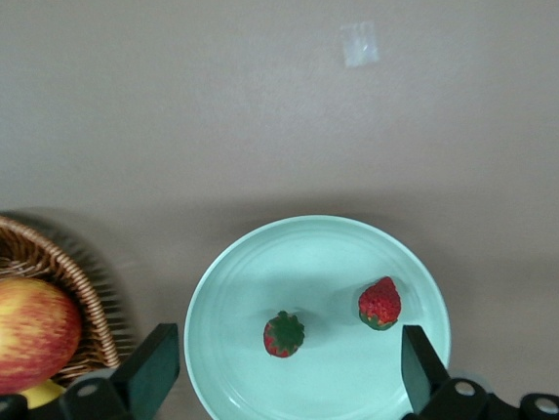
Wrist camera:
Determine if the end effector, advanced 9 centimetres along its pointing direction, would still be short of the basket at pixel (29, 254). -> yep
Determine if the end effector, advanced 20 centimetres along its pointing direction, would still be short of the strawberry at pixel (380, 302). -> nope
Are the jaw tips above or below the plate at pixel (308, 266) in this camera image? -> below
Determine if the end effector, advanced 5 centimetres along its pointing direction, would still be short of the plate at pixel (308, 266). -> yep
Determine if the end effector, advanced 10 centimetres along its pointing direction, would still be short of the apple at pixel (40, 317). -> nope
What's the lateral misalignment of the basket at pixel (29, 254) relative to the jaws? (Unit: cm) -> left: 20.3 centimetres
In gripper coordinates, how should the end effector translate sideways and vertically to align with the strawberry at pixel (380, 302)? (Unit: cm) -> right: 5.8 centimetres and down: 2.9 centimetres
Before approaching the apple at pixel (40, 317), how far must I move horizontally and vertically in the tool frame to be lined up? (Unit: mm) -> left: 169 millimetres and down: 28 millimetres
